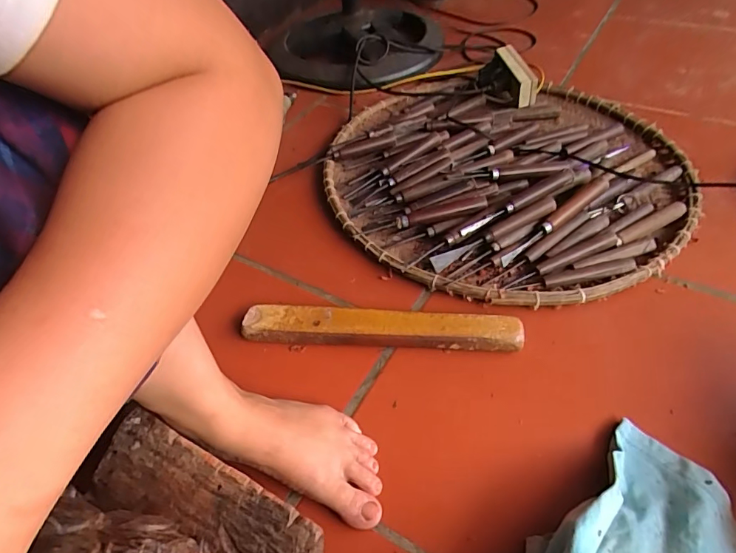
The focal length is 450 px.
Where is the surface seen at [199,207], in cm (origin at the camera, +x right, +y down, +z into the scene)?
(-7.0, -2.9, 18.9)

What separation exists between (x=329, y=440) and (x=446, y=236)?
29.0 centimetres

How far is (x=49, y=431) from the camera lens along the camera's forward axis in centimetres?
14.6

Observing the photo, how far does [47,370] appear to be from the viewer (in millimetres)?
146

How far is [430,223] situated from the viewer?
1.991ft

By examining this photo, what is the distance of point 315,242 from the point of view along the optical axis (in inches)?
25.07

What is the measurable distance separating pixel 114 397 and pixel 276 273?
0.45 m

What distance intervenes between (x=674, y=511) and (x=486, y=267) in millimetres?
299

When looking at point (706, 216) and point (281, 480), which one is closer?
point (281, 480)

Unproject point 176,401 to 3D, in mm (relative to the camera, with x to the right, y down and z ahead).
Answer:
(-148, 96, 350)

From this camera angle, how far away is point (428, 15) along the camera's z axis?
4.096ft

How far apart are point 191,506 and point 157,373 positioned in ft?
0.39

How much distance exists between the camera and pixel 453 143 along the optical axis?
712 millimetres

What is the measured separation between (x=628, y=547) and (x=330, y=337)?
31.9cm

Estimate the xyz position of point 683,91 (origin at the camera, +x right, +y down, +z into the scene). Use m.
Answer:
(0.588, -0.345, 0.848)

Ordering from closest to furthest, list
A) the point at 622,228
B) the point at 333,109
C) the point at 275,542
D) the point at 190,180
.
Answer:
the point at 190,180 → the point at 275,542 → the point at 622,228 → the point at 333,109

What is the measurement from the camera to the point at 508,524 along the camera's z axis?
1.269 ft

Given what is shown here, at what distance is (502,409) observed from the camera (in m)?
0.45

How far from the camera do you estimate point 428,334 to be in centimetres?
48.9

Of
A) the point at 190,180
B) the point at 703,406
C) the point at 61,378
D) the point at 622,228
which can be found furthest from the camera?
the point at 622,228

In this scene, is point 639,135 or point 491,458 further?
point 639,135

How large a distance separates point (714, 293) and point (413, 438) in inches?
15.55

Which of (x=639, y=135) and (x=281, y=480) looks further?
(x=639, y=135)
